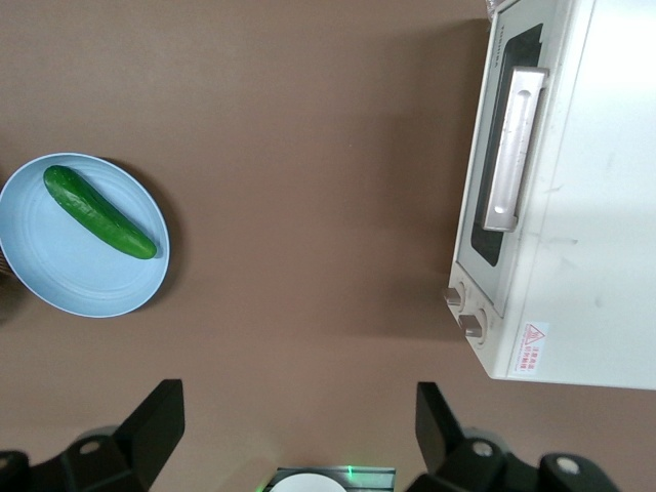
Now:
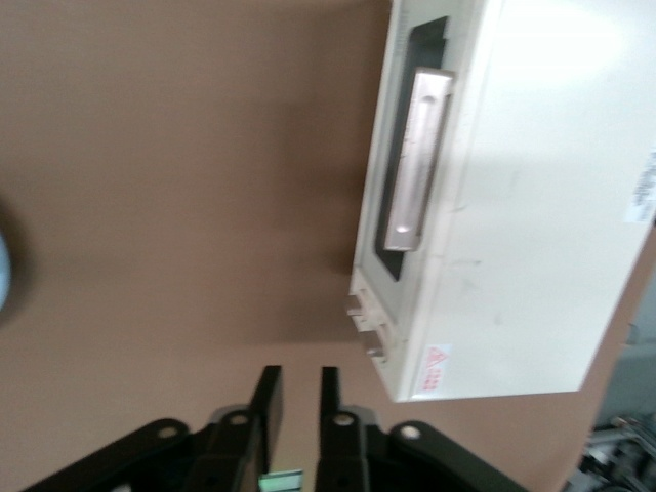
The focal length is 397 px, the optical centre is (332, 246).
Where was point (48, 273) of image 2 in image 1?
[196, 259]
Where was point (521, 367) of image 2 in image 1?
[627, 356]
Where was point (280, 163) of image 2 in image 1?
[386, 168]
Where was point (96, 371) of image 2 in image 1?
[224, 347]
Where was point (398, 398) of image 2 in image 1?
[495, 374]
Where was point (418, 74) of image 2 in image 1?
[515, 72]
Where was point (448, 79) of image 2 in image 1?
[542, 75]
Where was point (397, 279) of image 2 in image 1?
[494, 264]
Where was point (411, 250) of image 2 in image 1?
[508, 231]
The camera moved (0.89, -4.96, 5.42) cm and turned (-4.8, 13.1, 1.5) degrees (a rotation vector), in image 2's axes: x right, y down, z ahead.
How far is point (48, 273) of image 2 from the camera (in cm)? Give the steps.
Same point in image 1: (196, 259)
Lens distortion: small
With the camera's turn undone = (196, 259) rotated by (4.8, -13.1, -1.5) degrees = (84, 230)
Shift in y = 230 - 273 = -43 px
Pixels from centre = 230 - 246 = -16 px
Depth = (focal length * move down - pixels from centre * move ahead) / shift = (397 * (-4.96) - (-16) * 5.42) / (-43) = (-1969.12 - (-86.72)) / (-43) = -1882.4 / (-43) = 43.8 cm
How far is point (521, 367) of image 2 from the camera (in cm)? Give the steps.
Same point in image 1: (627, 356)
Lens distortion: small
With the camera's turn undone = (627, 356) rotated by (4.8, -13.1, -1.5) degrees = (503, 304)
Shift in y = 304 - 367 = -63 px
Pixels from centre = 304 - 246 = 58 px
Depth = (focal length * move down - pixels from centre * move ahead) / shift = (397 * (-4.96) - 58 * 5.42) / (-63) = (-1969.12 - 314.36) / (-63) = -2283.48 / (-63) = 36.2 cm
